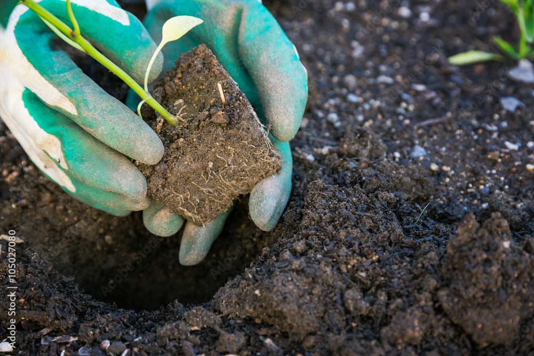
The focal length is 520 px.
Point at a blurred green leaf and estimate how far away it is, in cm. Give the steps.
Location: (473, 57)
Edge pixels: (448, 60), (501, 55)
Size in the image = √((501 - 448)² + (60 - 55)²) = 53 px
Physical size ≈ 3.8 cm
Depth = focal length · physical size / size in the image = 520 · 3.8 / 53 = 37.3 cm
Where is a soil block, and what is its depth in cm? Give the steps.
Location: (206, 140)
Edge pixels: (198, 46), (211, 219)
Size in the image = √((211 - 198)² + (219 - 46)²) = 173 px
Physical size ≈ 8.9 cm
Depth = focal length · physical size / size in the image = 520 · 8.9 / 173 = 26.8 cm
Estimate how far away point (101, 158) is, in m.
0.26
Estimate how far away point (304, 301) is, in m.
0.23
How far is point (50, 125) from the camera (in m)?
0.26
